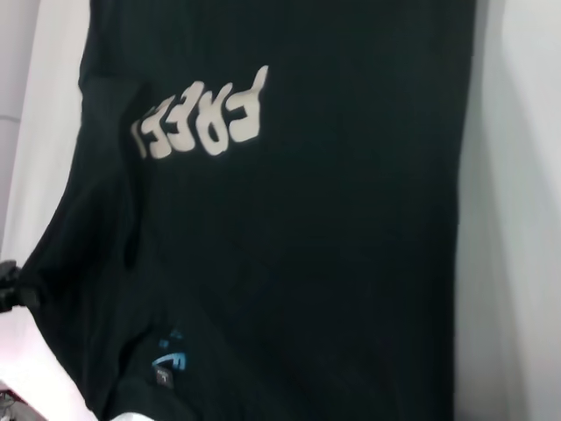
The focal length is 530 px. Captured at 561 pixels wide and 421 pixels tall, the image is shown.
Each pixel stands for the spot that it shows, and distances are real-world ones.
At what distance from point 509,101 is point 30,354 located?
0.59 m

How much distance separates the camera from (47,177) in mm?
669

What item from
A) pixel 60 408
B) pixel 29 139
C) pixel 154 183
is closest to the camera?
pixel 154 183

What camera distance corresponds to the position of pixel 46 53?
767 mm

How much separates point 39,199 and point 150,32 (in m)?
0.31

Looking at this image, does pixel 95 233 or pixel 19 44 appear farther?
pixel 19 44

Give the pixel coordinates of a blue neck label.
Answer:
[180, 360]

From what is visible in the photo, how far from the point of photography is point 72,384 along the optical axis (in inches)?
20.27

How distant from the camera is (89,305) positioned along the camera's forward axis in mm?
513

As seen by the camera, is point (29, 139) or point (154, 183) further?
point (29, 139)

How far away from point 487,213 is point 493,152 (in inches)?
1.15

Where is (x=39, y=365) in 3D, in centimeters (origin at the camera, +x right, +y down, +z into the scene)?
(-27.0, 16.9, 59.0)

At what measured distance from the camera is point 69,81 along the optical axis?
65.4cm

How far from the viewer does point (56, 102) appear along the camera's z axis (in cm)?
68.7

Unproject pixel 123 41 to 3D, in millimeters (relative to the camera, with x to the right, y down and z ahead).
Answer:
(-155, -163, 511)

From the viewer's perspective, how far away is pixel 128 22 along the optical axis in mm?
504

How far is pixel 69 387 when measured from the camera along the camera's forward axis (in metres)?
0.52

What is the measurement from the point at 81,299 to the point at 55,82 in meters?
0.33
